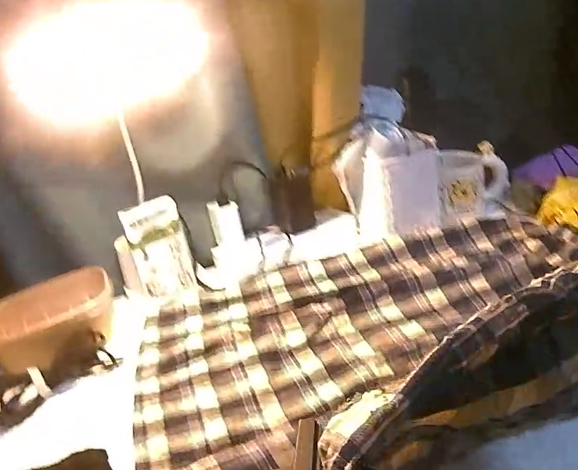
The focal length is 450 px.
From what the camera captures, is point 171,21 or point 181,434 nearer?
point 181,434

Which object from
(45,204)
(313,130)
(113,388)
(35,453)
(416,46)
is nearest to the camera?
(35,453)

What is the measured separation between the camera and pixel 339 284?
463 millimetres

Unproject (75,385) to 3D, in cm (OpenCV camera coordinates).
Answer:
(-21.7, 13.9, 38.9)

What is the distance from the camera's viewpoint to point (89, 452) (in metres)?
0.28

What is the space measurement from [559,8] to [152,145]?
91.9 cm

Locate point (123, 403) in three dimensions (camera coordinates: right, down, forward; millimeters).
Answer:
(-152, 144, 359)

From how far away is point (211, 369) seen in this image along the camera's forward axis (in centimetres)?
38.1

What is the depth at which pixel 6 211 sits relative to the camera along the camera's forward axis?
0.46 m

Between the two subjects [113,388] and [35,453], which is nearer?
[35,453]

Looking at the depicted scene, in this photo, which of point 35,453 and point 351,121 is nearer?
point 35,453

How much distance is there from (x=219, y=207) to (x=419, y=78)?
1.210 feet

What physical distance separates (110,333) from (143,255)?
9.3 centimetres

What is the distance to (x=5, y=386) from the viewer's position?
0.35 m

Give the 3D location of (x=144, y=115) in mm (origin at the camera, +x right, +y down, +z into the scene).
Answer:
(-157, -134, 456)

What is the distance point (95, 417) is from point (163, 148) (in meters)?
0.30

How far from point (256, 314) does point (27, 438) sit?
26.1cm

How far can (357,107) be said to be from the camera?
56.4 cm

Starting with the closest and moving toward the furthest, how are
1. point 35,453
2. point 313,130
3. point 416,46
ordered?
1. point 35,453
2. point 313,130
3. point 416,46

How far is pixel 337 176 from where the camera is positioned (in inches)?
22.23

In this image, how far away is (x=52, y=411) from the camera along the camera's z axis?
14.14 inches

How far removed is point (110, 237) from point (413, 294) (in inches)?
14.27

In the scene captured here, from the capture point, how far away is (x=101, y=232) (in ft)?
1.69
